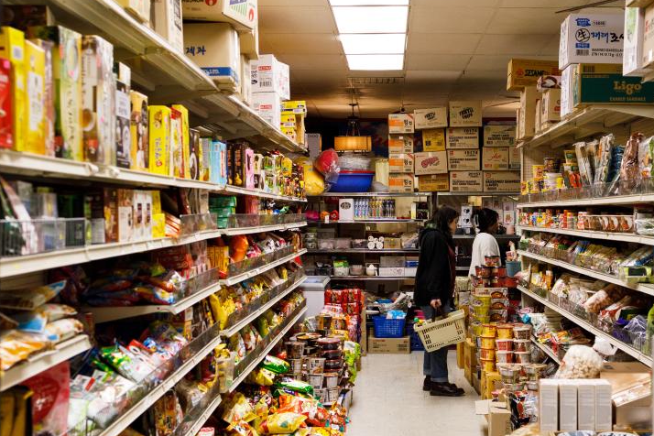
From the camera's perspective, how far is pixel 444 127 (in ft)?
31.9

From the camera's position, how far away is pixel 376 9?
597 centimetres

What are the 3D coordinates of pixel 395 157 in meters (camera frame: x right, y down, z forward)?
(0.98, -0.87, 10.04)

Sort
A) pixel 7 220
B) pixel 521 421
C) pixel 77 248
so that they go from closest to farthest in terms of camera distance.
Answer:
pixel 7 220, pixel 77 248, pixel 521 421

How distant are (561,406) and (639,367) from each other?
40.1 inches

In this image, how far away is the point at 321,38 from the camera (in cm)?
692

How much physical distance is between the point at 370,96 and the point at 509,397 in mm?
6096

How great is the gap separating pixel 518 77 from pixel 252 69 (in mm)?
2929

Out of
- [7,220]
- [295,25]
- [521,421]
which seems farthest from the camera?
[295,25]

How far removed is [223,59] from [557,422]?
8.52 feet

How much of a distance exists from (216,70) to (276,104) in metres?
1.59

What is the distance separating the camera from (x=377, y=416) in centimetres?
636

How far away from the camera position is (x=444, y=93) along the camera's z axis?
10.3 metres

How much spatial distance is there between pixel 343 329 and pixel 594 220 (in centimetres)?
374

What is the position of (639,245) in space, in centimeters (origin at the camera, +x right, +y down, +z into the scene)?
(213, 18, 469)

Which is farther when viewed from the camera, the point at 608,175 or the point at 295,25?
the point at 295,25

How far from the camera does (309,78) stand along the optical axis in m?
9.01

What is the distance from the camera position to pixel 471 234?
1070 cm

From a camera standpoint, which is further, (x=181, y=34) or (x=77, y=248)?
(x=181, y=34)

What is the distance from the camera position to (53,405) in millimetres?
2144

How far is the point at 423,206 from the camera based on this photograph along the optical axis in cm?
1091

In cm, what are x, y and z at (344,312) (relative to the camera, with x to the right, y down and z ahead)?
(23, 119, 886)

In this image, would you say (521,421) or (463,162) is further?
(463,162)
